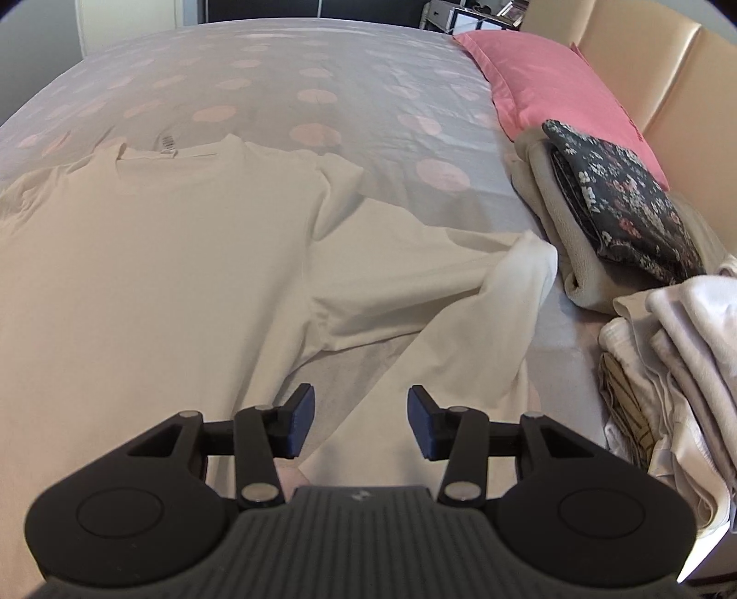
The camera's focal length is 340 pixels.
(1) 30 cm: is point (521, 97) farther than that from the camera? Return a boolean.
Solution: True
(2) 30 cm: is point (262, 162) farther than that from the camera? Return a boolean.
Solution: True
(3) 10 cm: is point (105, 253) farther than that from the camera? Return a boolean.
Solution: True
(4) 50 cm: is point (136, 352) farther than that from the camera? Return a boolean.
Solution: False
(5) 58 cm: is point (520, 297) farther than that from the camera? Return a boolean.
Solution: False
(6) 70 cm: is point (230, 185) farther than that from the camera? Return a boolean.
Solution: False
